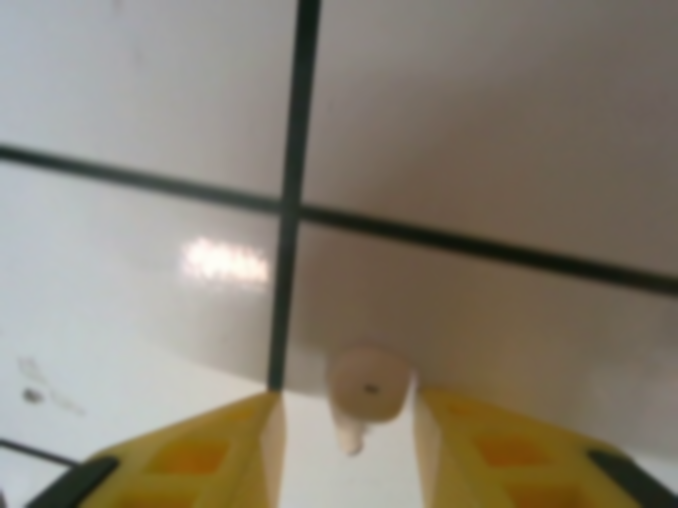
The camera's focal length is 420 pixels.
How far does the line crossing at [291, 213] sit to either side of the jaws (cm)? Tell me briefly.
Roughly 1.2cm left.
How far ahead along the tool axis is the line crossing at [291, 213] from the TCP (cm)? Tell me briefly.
Roughly 1.1cm.
